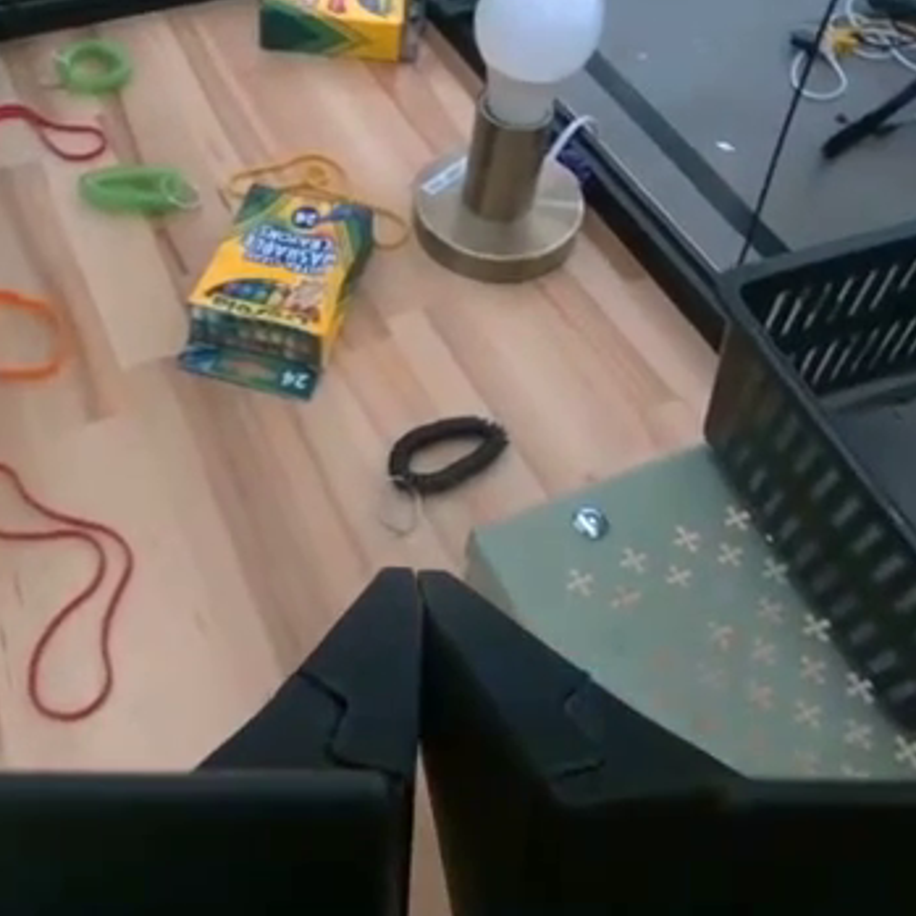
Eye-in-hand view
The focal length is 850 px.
Question: If the gripper slid straight sideways into the white bulb lamp, which side of the white bulb lamp, as the camera sees it, would take the hit, left or right?
Answer: left

Question: After turning this image 90 degrees to the left, is the crayon box located at column 269, row 297 in the bottom or top half?
Answer: bottom

